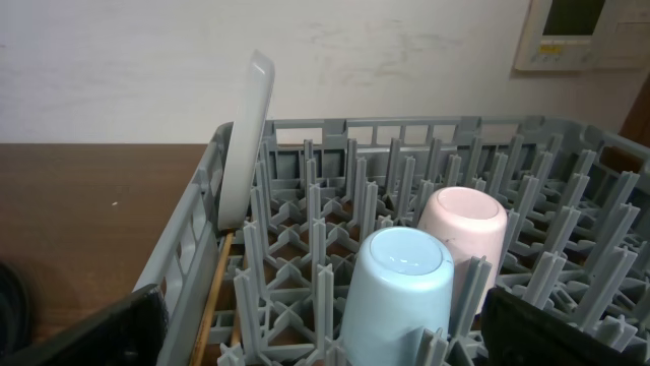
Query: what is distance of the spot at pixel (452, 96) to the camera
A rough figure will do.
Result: Maybe 0.58 m.
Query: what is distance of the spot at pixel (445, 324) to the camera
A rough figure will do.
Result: Maybe 0.20 m.
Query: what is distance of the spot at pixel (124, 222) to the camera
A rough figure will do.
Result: Maybe 0.41 m.
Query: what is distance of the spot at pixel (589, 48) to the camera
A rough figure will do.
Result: Maybe 0.54 m.
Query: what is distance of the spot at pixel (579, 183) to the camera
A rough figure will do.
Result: Maybe 0.33 m.
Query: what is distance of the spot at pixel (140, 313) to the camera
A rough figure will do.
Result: Maybe 0.08 m.
